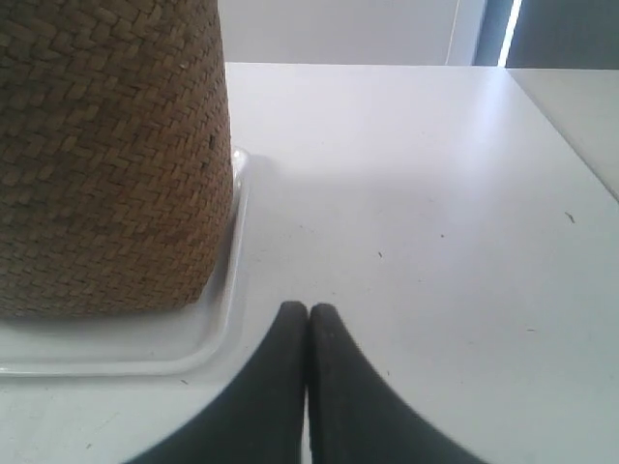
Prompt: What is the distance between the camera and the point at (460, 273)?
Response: 36.3 centimetres

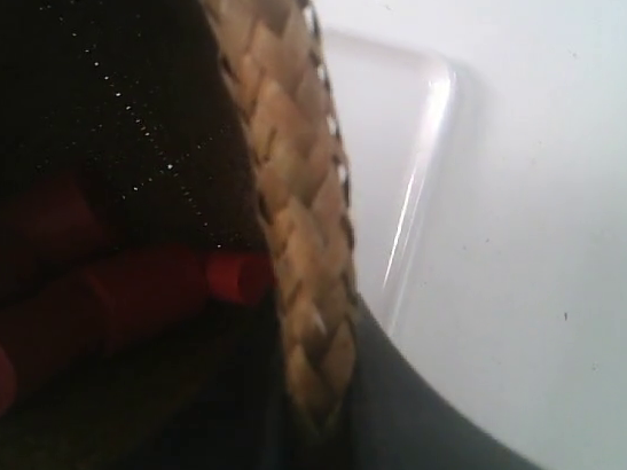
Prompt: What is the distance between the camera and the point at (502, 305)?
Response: 38.5 centimetres

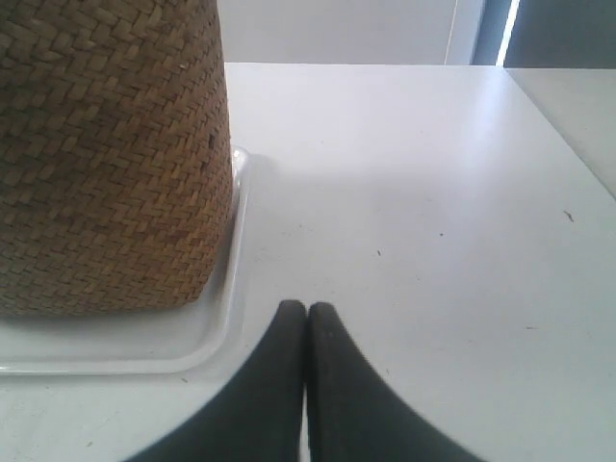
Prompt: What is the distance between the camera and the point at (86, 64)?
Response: 20.0 centimetres

